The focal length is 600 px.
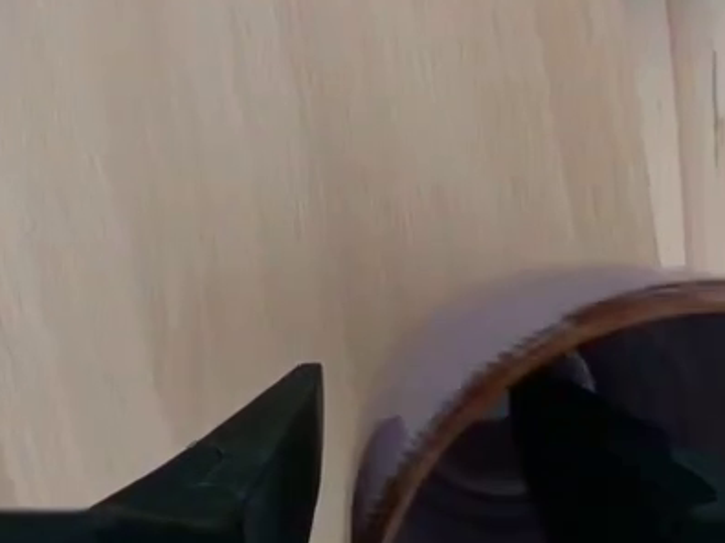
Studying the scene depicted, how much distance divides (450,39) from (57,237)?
0.121m

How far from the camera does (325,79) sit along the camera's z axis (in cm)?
16.4

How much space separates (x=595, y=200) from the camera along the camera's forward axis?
0.563 feet

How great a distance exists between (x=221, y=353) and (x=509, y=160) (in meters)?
0.098

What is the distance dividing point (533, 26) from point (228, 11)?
0.083 metres

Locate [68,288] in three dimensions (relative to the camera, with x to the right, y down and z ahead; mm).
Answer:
(-81, 5, 165)

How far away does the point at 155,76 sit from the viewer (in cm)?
16.2

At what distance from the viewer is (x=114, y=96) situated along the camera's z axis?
0.162m

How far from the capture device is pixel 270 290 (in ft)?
0.550

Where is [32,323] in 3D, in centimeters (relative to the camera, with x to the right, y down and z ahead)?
(-9.2, 1.5, 16.6)

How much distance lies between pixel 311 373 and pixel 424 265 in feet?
0.253

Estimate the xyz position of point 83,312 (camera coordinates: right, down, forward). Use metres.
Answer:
(-0.078, 0.012, 0.166)

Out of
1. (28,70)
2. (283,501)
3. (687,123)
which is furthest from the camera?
(687,123)

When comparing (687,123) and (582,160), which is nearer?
(582,160)

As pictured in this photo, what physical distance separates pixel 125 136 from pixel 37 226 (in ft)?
0.114

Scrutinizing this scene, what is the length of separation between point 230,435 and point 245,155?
105 millimetres

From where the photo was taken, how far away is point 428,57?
0.165 metres

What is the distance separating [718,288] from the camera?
0.246 ft

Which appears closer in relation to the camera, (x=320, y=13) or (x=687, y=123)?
(x=320, y=13)

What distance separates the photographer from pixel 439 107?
16.6 centimetres

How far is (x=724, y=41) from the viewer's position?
1.026 feet

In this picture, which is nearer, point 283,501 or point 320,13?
point 283,501

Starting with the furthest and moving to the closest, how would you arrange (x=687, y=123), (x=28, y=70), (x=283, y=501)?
(x=687, y=123), (x=28, y=70), (x=283, y=501)
